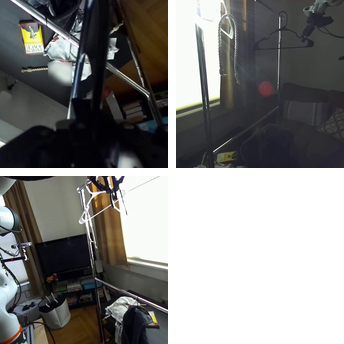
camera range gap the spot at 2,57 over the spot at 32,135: 1.14 metres
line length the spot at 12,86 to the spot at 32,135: 1.59 metres
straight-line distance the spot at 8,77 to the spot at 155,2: 1.01 metres
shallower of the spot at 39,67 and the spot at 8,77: The spot at 39,67
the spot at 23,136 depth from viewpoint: 0.11 metres
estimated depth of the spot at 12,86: 1.64 metres
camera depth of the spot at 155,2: 1.65 metres
